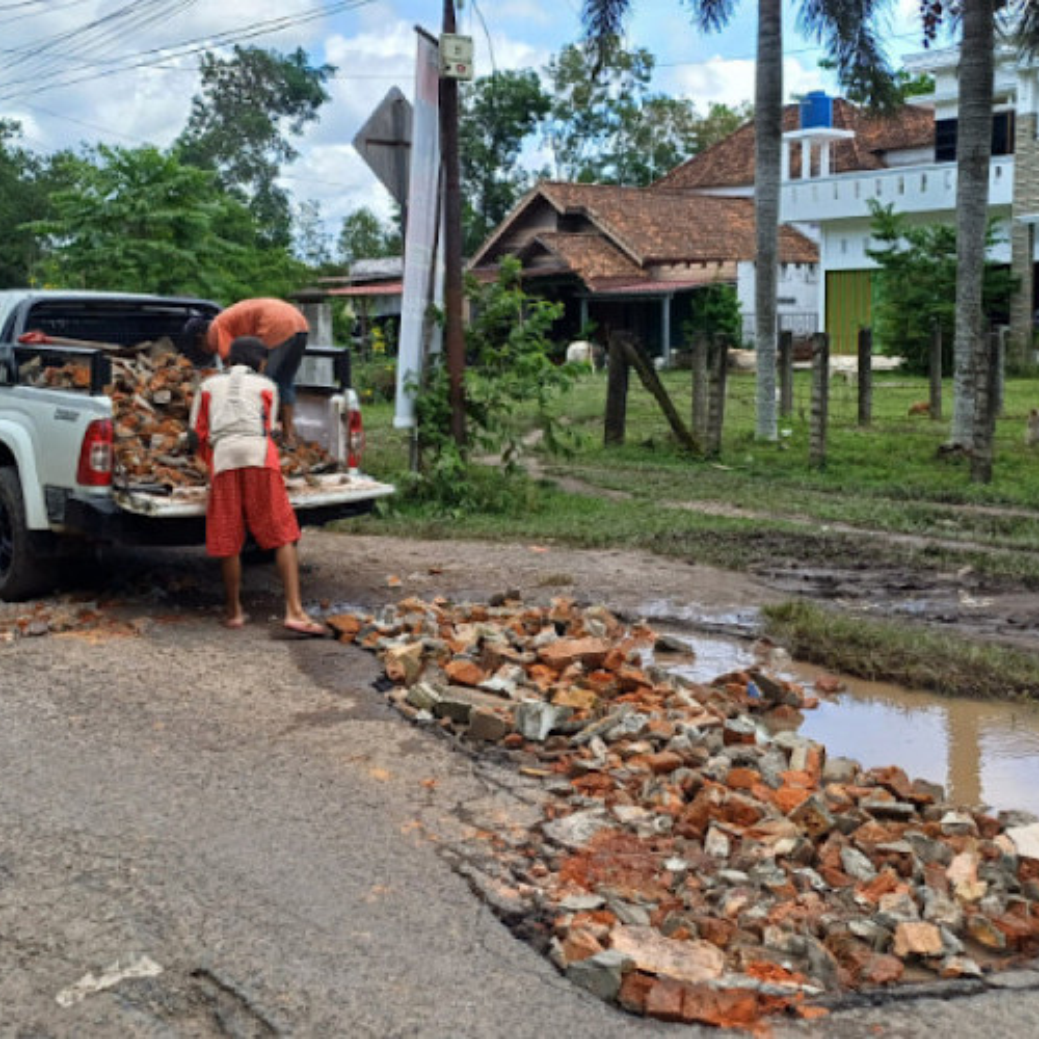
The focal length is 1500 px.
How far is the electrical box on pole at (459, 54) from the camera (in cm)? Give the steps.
Endpoints: (457, 33), (458, 80)
Actual span: about 36.5 cm
Apparent span = sqrt((458 - 457)^2 + (80 - 33)^2) = 47 px
Distance from the camera = focal length * actual span / apparent span = 1500 * 36.5 / 47 = 1164.9 cm
